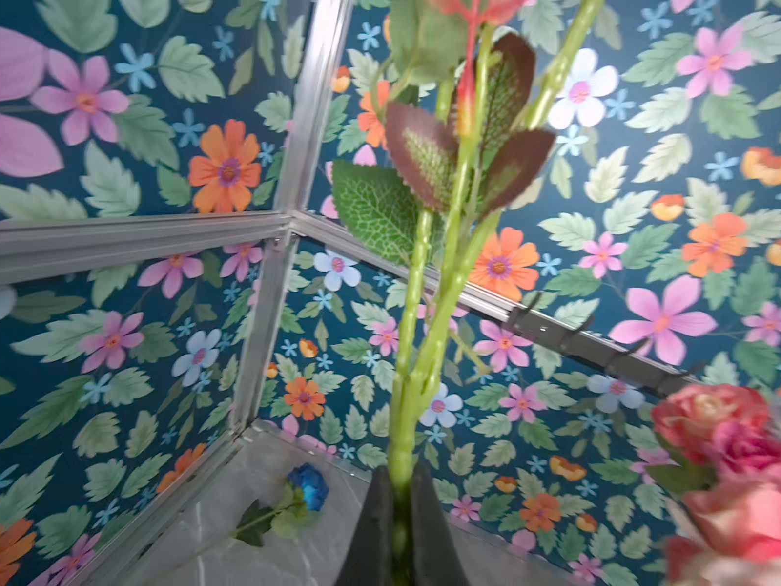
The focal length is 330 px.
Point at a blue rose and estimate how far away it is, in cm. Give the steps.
Location: (304, 477)
Edges: (297, 467), (323, 503)
Size in pixels = √((323 − 297)² + (503 − 467)²) = 44 px
Actual size ≈ 6.7 cm
Depth = focal length × actual size ÷ size in pixels = 330 × 6.7 ÷ 44 = 50.2 cm
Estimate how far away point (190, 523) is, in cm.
45.7
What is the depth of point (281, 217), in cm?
52.5
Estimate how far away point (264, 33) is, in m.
0.391
